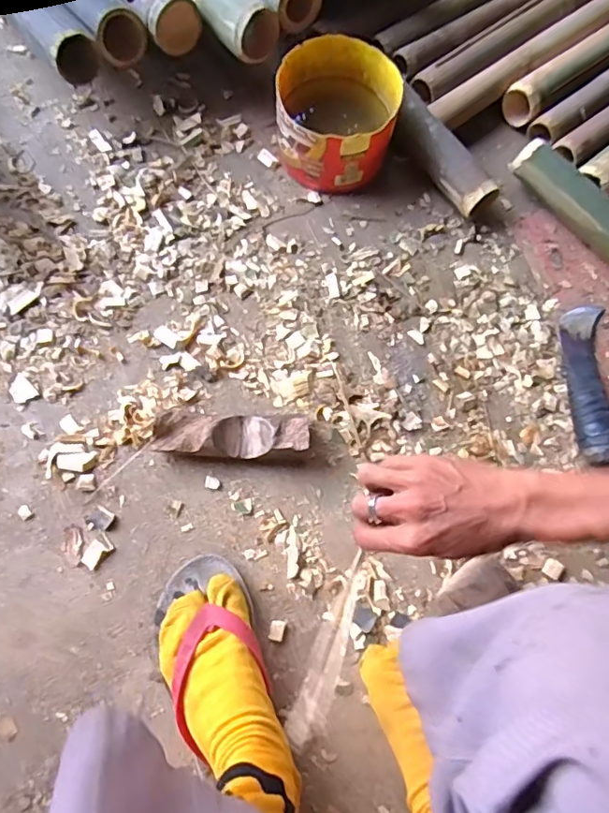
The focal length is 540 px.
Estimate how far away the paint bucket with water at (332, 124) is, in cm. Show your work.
Endpoints: (339, 33), (339, 193)
Real span ≈ 20.6 cm
Span in the image = 193 − 33 = 160 px
Distance from the camera = focal length × real span ÷ span in the image = 540 × 20.6 ÷ 160 = 69.5 cm
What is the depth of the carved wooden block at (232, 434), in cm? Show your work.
Endpoints: (156, 438), (311, 438)
Real span ≈ 16.6 cm
Span in the image = 311 − 156 = 155 px
Distance from the camera = focal length × real span ÷ span in the image = 540 × 16.6 ÷ 155 = 57.8 cm
